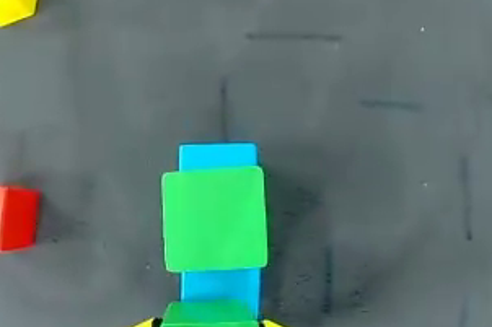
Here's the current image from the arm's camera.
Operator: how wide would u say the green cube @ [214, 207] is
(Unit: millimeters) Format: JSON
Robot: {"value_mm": 30}
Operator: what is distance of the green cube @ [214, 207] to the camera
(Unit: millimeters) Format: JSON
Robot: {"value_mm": 98}
